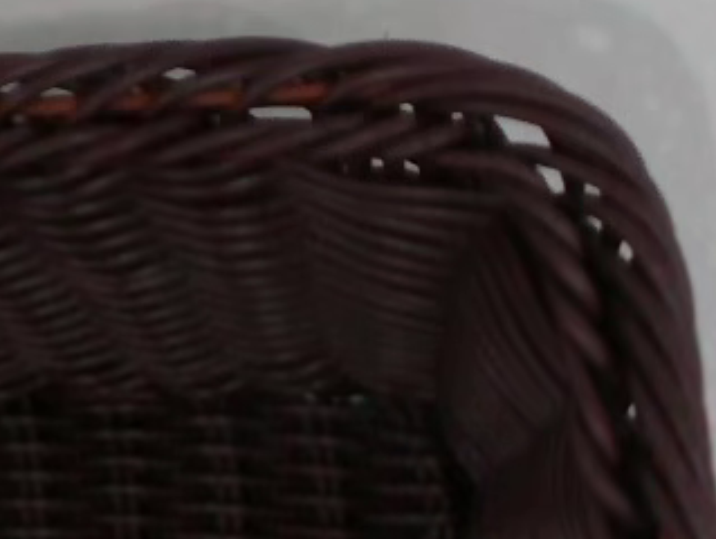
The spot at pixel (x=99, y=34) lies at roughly 0.288 m from the camera.
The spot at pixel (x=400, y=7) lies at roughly 0.287 m from the camera.
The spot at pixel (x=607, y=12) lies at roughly 0.288 m from the camera.
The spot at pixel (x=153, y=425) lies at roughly 0.283 m from the camera.
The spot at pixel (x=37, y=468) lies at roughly 0.285 m from the camera.
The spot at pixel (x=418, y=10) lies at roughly 0.287 m from the camera.
